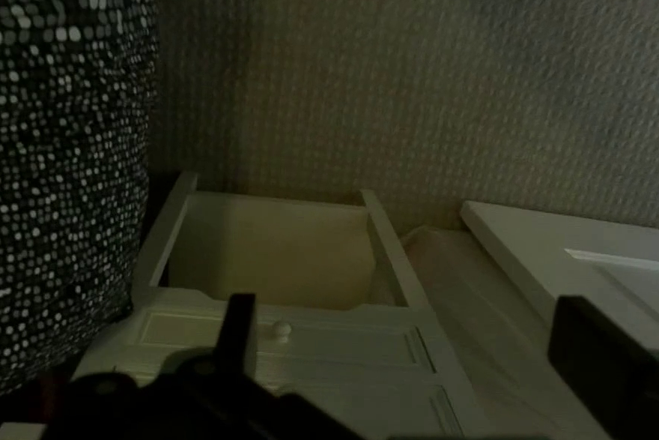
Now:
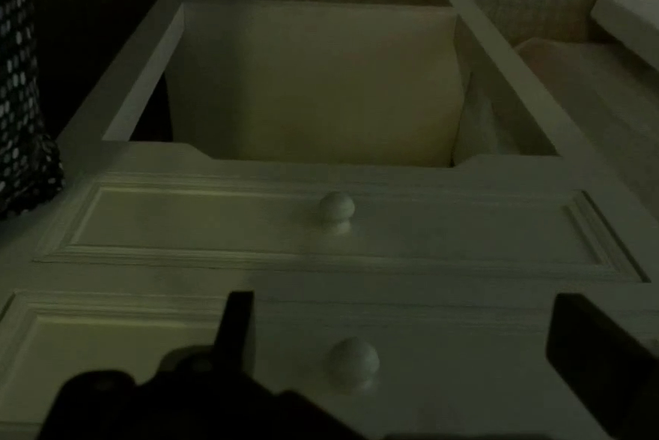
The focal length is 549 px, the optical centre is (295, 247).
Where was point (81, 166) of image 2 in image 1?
[139, 301]
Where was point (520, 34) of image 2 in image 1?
[415, 223]
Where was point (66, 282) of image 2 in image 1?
[141, 360]
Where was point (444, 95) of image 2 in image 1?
[361, 262]
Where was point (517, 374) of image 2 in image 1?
[362, 408]
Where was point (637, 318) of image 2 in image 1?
[425, 387]
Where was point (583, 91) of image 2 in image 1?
[446, 266]
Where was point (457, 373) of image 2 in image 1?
[334, 407]
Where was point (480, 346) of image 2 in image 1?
[347, 396]
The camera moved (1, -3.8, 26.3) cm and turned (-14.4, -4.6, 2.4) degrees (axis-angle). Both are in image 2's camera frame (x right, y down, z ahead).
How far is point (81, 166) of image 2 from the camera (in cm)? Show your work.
Same point in image 1: (139, 301)
Lens distortion: small
Without the rotation = (139, 301) rotated by (14.4, 4.6, -2.4) degrees = (185, 168)
Parallax in x = 185 - 81 = 104 px
Pixels from centre = 185 - 295 = -110 px
Depth = (focal length · move right - pixels from centre · move ahead) / parallax = (549 · 1 - (-110) · 26.3) / 104 = (549 - (-2893)) / 104 = 3442 / 104 = 33.1 cm
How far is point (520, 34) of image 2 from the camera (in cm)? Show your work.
Same point in image 1: (415, 223)
Lens distortion: small
Without the rotation = (415, 223) rotated by (14.4, 4.6, -2.4) degrees = (465, 72)
Parallax in x = 465 - 520 = -55 px
Pixels from centre = 465 - 295 = 170 px
Depth = (focal length · move right - pixels from centre · move ahead) / parallax = (549 · 1 - 170 · 26.3) / (-55) = (549 - 4471) / (-55) = -3922 / (-55) = 71.3 cm
